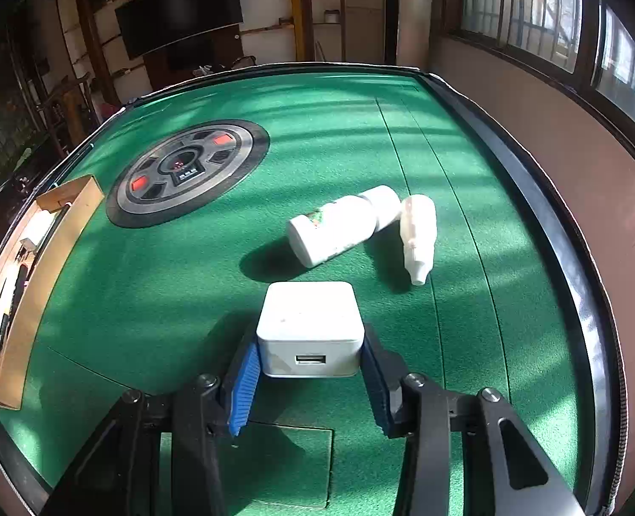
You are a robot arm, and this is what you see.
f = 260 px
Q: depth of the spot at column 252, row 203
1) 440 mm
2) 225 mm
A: 2) 225 mm
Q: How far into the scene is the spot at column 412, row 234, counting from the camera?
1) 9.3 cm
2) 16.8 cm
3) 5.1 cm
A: 2) 16.8 cm
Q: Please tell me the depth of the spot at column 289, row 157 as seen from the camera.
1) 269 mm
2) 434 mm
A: 1) 269 mm
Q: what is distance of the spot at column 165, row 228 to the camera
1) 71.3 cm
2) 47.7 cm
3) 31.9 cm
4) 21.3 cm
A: 4) 21.3 cm
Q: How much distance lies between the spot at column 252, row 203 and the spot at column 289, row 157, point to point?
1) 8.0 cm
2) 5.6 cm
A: 1) 8.0 cm
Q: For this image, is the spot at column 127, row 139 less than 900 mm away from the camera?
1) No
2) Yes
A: 2) Yes
